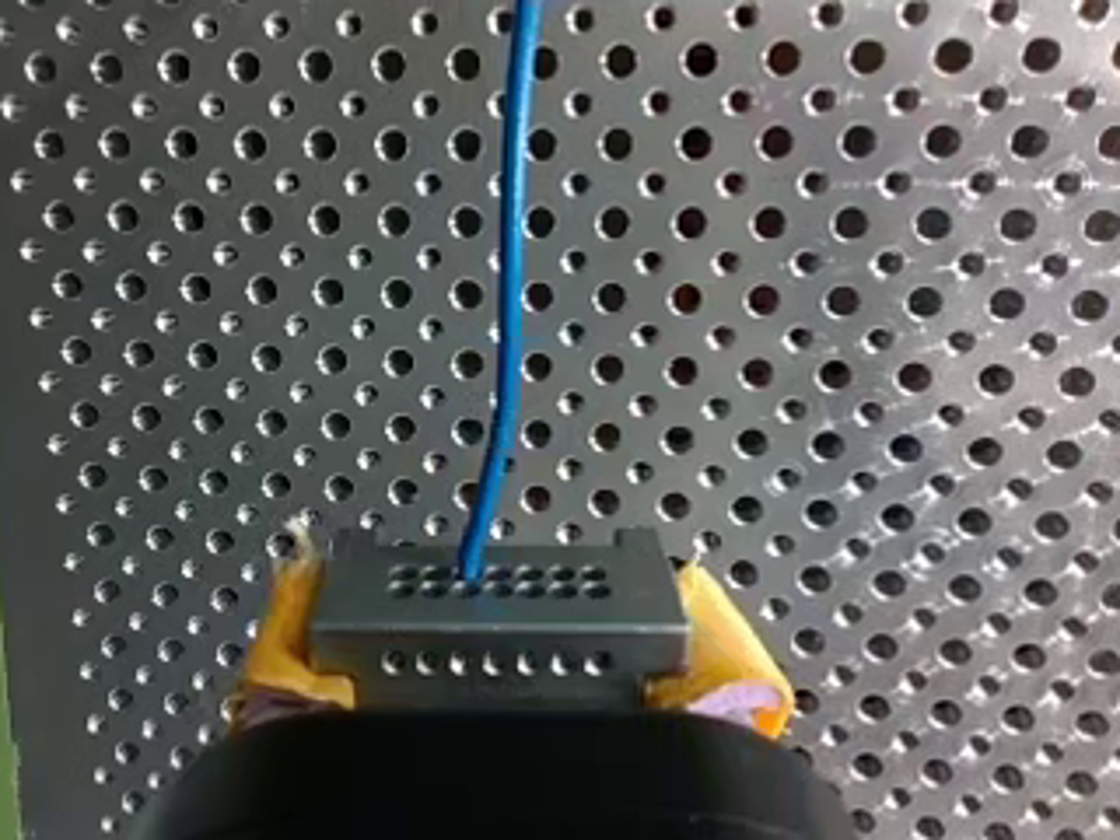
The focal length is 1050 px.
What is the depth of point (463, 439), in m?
0.310
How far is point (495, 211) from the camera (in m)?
0.285
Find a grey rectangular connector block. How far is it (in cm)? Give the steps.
Location: (547, 638)
Opposite edges: (312, 623), (683, 618)
Apparent size = √((683 − 312)² + (623 − 618)²) = 371 px
Physical size ≈ 4.0 cm
Depth = focal length × physical size ÷ apparent size = 1050 × 4.0 ÷ 371 = 11.3 cm
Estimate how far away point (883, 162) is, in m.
0.266
